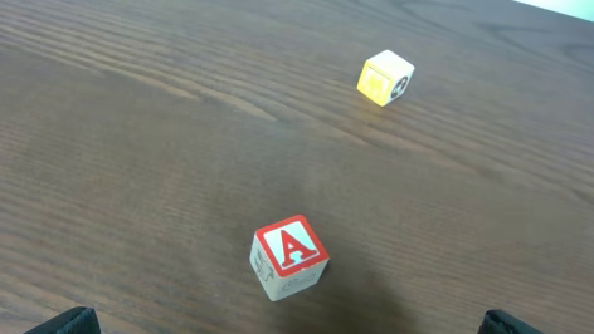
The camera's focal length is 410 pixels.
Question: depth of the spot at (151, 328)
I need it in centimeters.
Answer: Depth: 19.6cm.

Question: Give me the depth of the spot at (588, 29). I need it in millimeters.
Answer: 543mm or so.

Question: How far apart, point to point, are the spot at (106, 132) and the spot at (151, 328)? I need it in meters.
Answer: About 0.141m apart.

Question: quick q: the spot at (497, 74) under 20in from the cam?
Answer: Yes

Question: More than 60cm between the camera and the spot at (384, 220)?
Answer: No

